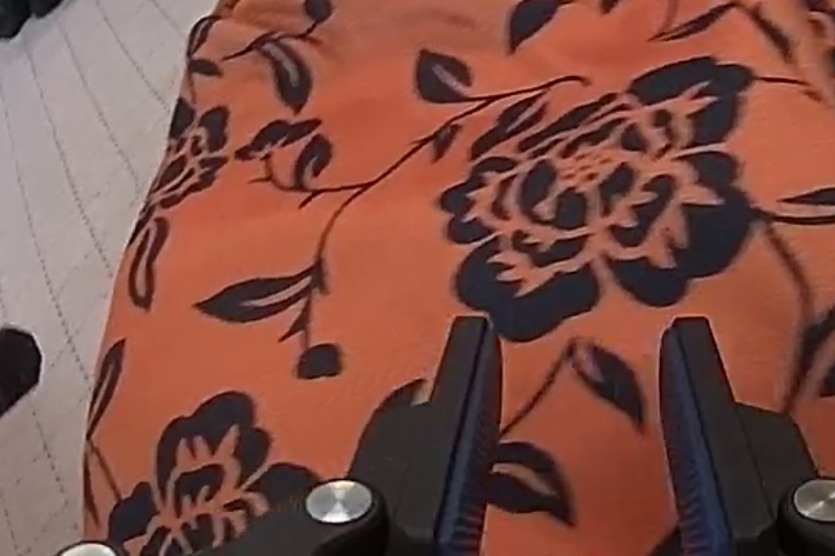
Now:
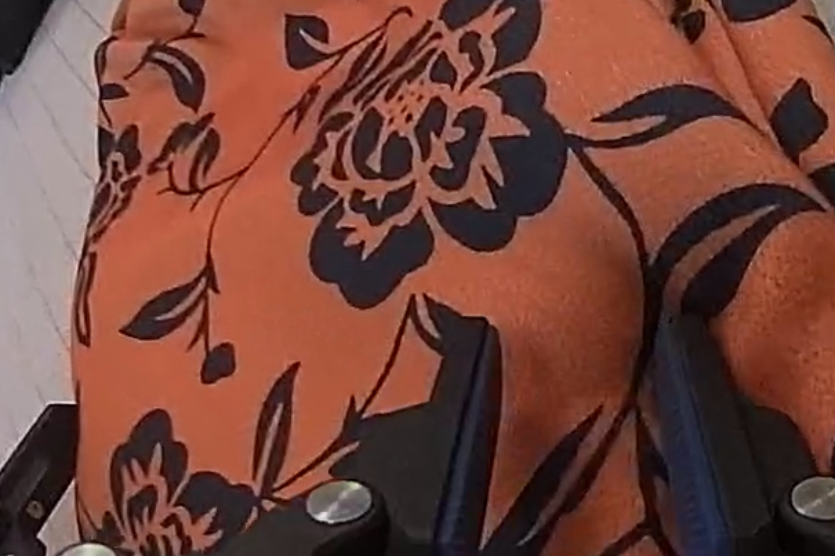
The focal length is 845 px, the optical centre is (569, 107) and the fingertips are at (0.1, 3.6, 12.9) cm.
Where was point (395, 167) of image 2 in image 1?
[569, 218]
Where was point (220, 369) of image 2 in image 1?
[321, 367]
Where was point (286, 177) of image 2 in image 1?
[430, 202]
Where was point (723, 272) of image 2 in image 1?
out of view
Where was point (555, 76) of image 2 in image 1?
[751, 159]
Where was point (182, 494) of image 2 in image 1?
[259, 481]
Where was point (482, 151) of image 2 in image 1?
[668, 214]
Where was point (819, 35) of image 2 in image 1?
out of view
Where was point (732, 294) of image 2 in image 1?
out of view
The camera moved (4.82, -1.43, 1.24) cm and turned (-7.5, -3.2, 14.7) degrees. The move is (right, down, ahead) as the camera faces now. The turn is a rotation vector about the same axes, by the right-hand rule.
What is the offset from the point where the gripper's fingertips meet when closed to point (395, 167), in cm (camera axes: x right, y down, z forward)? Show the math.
Same point in image 1: (569, 218)
Lens distortion: small
With the camera's turn undone = (569, 218) rotated by (7.5, 3.2, -14.7) degrees = (630, 98)
Disparity in x = 630 - 395 = 235 px
Pixels from centre = 630 - 569 = 61 px
Depth = (focal length × move right - pixels from centre × move ahead) / disparity = (845 × 4.82 - 61 × 1.24) / 235 = (4072.9 - 75.64) / 235 = 3997.26 / 235 = 17.0 cm
Right of the camera = (x - centre x) × depth / focal length = (395 - 569) × 17.0 / 845 = -3.5 cm
Down from the camera = (y - centre y) × depth / focal length = (167 - 107) × 17.0 / 845 = 1.2 cm
Offset = (right, down, depth) - fingertips = (-3.5, 1.2, 17.0) - (0.1, 3.6, 12.9) = (-3.6, -2.4, 4.1) cm
Is that point where the fingertips would close? no
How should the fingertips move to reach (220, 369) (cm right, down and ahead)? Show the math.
Same point in image 1: (321, 367)
Lens distortion: too large to triangulate
Depth ≈ 17.5 cm
Right of the camera ≈ -8.0 cm
Down from the camera ≈ 6.0 cm
Offset = (right, down, depth) - fingertips = (-8.0, 6.0, 17.5) - (0.1, 3.6, 12.9) = (-8.1, 2.4, 4.6) cm
Is that point where the fingertips would close? no
